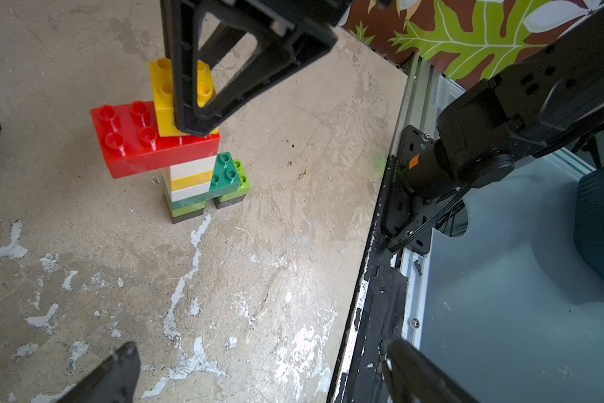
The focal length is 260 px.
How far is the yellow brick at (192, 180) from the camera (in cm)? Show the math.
Actual size ~ 3.3 cm
Edges: (164, 179), (210, 181)
Size in the image = sqrt((210 - 164)**2 + (181 - 179)**2) = 46 px
Distance = focal length * actual size / size in the image = 260 * 3.3 / 46 = 18.7 cm
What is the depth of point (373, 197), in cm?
36.0
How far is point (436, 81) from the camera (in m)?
0.52
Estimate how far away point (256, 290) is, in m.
0.27
